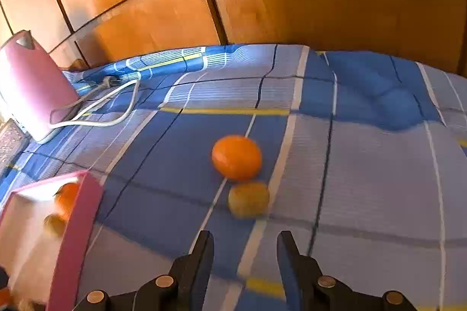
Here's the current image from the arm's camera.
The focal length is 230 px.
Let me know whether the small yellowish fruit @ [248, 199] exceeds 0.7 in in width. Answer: yep
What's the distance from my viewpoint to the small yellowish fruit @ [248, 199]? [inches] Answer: Maybe 5.9 in.
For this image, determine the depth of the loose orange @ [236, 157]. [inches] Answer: It's about 6.6 in away.
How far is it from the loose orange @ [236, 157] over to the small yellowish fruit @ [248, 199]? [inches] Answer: They're about 1.4 in apart.
